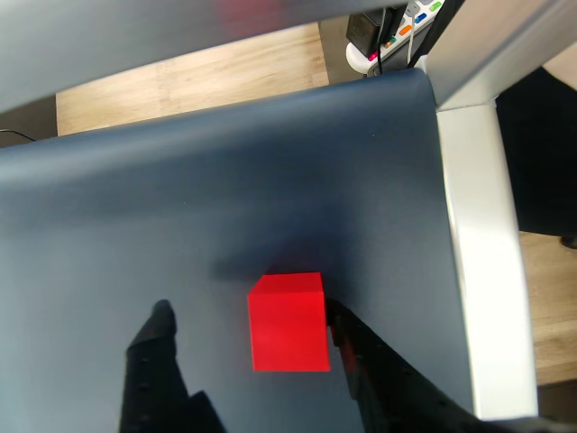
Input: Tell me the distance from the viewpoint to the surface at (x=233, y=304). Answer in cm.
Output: 13.2 cm.
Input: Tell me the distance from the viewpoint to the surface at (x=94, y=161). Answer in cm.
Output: 13.3 cm.
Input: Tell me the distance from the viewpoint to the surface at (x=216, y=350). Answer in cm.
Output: 13.5 cm.
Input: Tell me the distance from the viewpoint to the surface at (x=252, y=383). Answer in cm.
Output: 13.4 cm.
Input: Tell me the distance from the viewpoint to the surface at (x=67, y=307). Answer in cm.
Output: 14.2 cm.
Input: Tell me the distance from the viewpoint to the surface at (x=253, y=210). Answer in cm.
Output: 12.9 cm.
